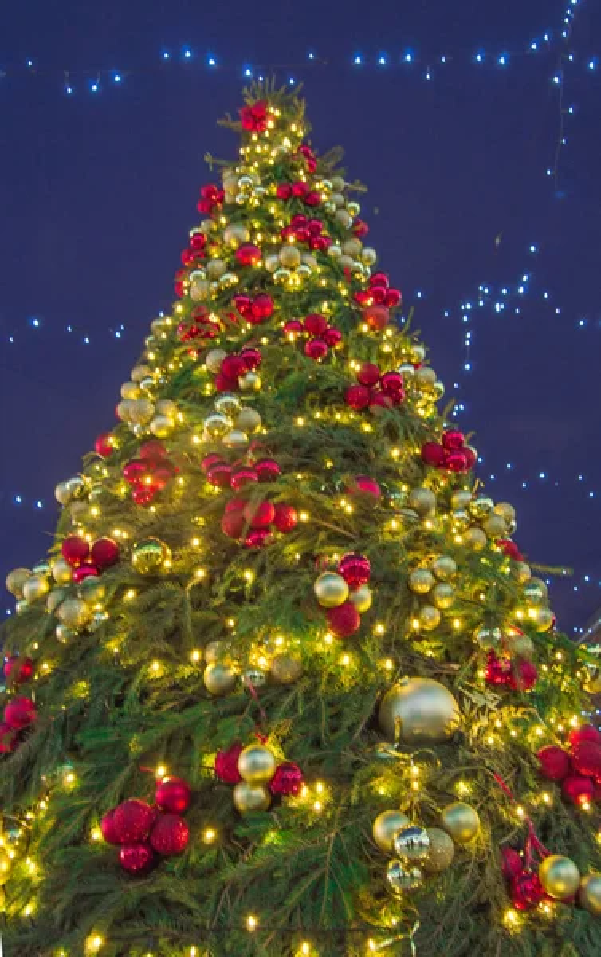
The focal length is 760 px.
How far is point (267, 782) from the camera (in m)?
2.268
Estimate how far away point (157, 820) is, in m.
2.206
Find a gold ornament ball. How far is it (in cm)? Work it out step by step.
Pixel: (418, 712)
Endpoints: (380, 712), (459, 713)
Size in the image = sqrt((459 - 380)**2 + (713 - 712)**2) = 79 px
True size ~ 26.3 cm
Distance = focal length * true size / size in the image = 760 * 26.3 / 79 = 253.0 cm
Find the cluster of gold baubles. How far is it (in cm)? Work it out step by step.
Pixel: (423, 842)
Endpoints: (388, 865), (479, 817)
Size in the image = sqrt((479 - 388)**2 + (865 - 817)**2) = 103 px
True size ~ 28.2 cm
Distance = focal length * true size / size in the image = 760 * 28.2 / 103 = 208.1 cm
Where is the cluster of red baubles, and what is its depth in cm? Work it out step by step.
Pixel: (149, 827)
Endpoints: (120, 854), (190, 790)
Size in the image = sqrt((190 - 120)**2 + (854 - 790)**2) = 95 px
True size ~ 27.3 cm
Distance = focal length * true size / size in the image = 760 * 27.3 / 95 = 218.4 cm
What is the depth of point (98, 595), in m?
2.906
